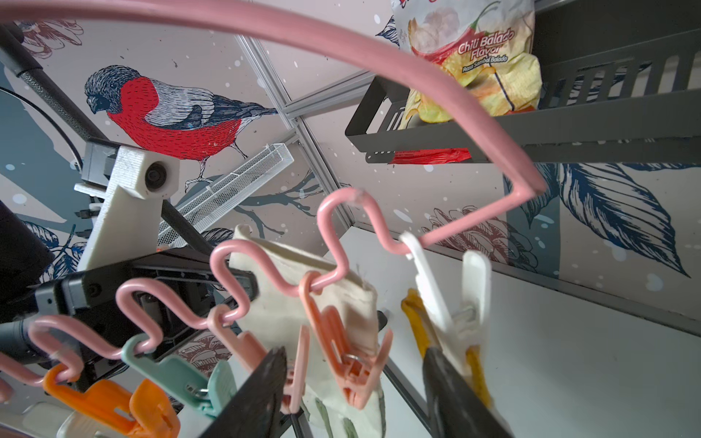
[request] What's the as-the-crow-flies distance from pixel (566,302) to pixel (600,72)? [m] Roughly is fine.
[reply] About 0.35 meters.
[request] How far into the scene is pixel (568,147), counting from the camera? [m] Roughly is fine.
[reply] About 0.21 meters.
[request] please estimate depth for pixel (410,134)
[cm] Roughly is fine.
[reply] About 29 centimeters.
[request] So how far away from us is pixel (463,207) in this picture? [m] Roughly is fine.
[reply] About 0.56 meters.
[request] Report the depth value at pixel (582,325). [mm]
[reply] About 388 millimeters.
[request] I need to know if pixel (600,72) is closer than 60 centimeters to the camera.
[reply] Yep.
